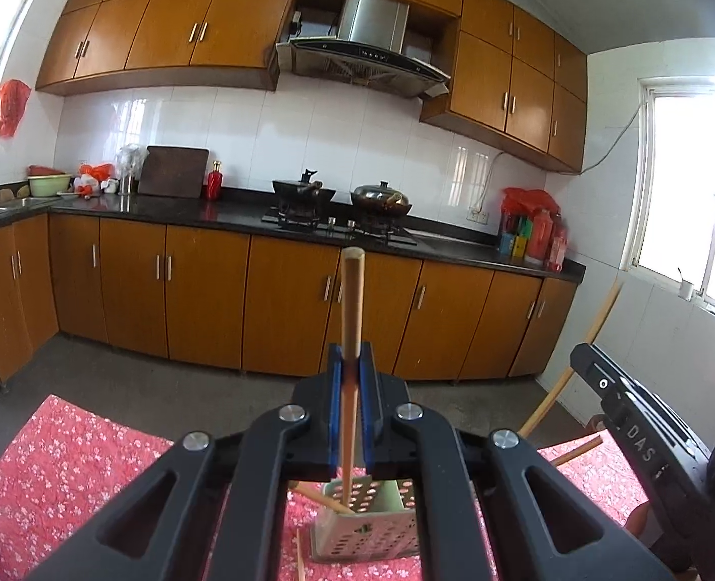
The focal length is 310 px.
| distance camera to the point at <85, 308> (meters) | 1.1 |
| distance camera to the point at <407, 151> (meters) | 1.8 |
| distance camera to the point at <114, 96> (meters) | 1.2 |
| distance camera to the point at <220, 54> (meters) | 1.1 |
| distance camera to the point at <417, 154> (meters) | 1.8 |
| distance camera to the point at <310, 167> (meters) | 1.7 |
| depth of the point at <272, 22> (meters) | 1.0 |
